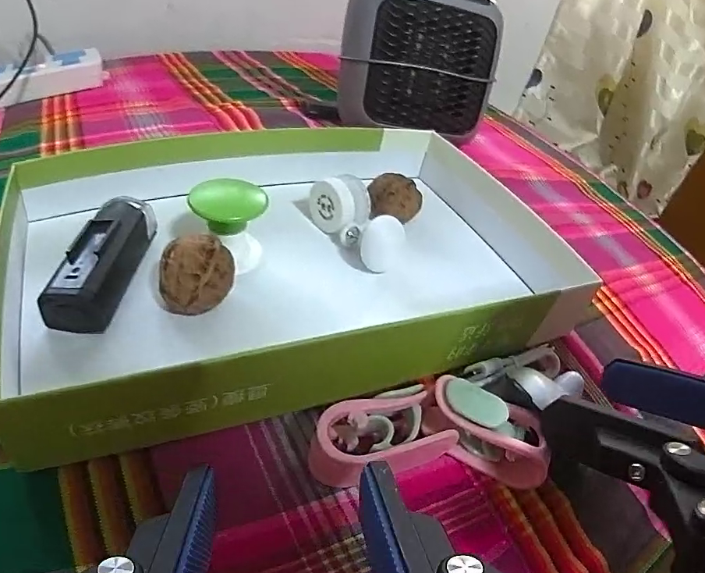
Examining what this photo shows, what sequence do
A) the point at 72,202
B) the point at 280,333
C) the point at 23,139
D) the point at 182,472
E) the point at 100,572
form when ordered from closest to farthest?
the point at 100,572, the point at 182,472, the point at 280,333, the point at 72,202, the point at 23,139

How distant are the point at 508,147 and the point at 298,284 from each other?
31.1 cm

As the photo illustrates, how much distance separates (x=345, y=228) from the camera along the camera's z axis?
22.5cm

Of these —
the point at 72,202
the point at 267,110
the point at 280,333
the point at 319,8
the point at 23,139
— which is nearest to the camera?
the point at 280,333

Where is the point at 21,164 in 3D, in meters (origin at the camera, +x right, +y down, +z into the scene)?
(-0.150, -0.063, 0.181)

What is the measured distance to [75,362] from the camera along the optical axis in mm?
146

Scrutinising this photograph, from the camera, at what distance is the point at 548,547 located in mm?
135

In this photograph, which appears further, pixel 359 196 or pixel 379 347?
pixel 359 196

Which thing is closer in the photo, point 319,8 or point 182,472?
point 182,472

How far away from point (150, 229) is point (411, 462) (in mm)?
142

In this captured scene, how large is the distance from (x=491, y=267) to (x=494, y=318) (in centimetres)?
8.3

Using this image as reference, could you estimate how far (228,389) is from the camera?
0.420ft

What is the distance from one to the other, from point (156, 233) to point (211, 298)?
65 mm

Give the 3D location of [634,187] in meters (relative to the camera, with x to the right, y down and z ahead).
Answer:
(0.538, -0.202, 0.790)

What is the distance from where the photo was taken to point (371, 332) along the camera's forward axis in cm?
14.0

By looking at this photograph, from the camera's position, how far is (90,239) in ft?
0.546

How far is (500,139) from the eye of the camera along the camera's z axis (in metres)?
0.443

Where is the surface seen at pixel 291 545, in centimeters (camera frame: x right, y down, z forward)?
(-1.6, 7.2, 12.0)

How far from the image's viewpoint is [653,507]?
100 millimetres

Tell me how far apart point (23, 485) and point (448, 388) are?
0.453ft

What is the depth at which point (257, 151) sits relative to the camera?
0.243m

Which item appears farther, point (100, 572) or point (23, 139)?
point (23, 139)

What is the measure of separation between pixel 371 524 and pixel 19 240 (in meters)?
0.184
